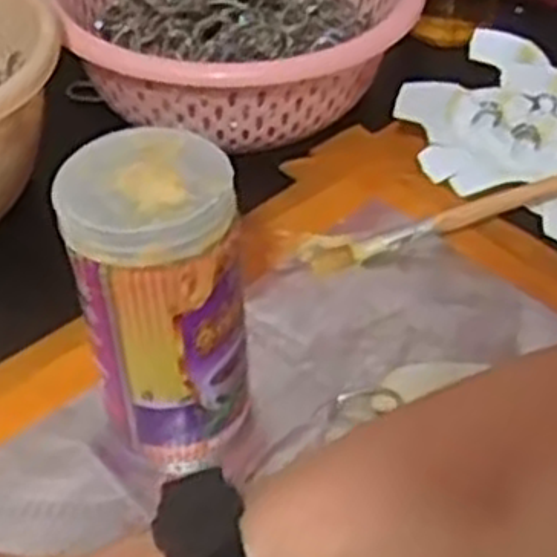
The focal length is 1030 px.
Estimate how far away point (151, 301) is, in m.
0.390
